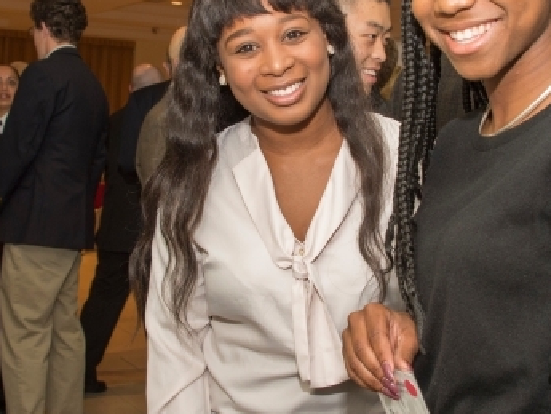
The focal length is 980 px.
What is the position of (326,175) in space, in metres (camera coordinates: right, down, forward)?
(0.09, -0.06, 1.72)

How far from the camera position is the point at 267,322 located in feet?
5.18

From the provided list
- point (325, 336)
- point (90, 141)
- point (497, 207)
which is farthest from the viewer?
point (90, 141)

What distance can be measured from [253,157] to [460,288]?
69 centimetres

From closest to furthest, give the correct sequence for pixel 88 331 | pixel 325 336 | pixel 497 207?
pixel 497 207
pixel 325 336
pixel 88 331

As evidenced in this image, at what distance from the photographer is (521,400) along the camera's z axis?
40.7 inches

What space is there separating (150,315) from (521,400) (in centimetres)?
80

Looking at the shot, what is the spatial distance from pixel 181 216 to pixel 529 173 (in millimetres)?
754

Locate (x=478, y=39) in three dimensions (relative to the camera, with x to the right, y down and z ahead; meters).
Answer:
(0.22, -0.18, 1.06)

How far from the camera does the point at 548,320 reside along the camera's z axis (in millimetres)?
998

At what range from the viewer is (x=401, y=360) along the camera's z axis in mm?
1130

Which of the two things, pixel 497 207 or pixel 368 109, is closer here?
pixel 497 207

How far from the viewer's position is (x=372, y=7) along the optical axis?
265cm

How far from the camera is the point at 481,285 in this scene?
1.03m

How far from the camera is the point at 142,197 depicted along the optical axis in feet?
5.75

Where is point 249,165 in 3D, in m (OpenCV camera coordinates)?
(-0.04, -0.07, 1.67)

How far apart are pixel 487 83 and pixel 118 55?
19324 mm

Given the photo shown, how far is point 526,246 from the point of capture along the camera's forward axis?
1000 mm

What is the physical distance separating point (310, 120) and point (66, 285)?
261 centimetres

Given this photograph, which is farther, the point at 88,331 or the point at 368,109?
the point at 88,331

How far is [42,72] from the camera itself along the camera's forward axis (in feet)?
12.8

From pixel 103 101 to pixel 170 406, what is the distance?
8.93 feet

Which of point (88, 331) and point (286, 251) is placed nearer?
point (286, 251)
